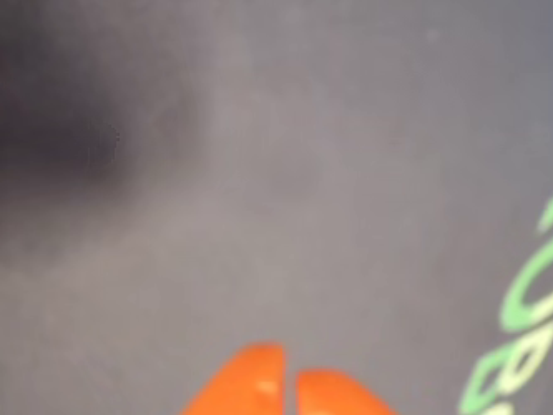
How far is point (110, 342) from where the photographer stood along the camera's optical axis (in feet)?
0.51

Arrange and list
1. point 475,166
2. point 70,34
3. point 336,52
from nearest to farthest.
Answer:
point 70,34
point 336,52
point 475,166

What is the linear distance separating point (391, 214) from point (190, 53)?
123mm

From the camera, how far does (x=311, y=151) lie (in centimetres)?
15.7

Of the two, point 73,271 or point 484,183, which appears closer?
point 73,271

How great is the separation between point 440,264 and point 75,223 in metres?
0.19

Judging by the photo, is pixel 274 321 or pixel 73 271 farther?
pixel 274 321

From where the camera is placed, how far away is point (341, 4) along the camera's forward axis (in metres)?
0.14

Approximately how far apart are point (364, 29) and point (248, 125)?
0.179 ft

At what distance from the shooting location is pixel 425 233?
0.22m

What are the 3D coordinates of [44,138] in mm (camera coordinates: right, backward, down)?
(-64, -112, -19)

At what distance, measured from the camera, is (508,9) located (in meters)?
0.17

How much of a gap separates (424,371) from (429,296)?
0.07 metres

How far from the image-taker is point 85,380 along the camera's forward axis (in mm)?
156

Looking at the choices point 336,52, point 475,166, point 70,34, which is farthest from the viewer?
point 475,166

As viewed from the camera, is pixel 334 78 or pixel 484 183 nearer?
pixel 334 78

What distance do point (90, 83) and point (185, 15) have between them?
3.3 cm

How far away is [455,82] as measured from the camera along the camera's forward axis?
0.582 ft

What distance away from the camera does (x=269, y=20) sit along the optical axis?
127mm

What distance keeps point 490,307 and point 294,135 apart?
0.739 feet

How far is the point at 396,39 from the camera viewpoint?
152mm

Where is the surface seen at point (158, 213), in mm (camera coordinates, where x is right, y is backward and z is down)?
(-40, -139, 2)

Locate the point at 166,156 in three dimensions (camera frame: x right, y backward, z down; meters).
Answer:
(-0.035, -0.131, -0.016)
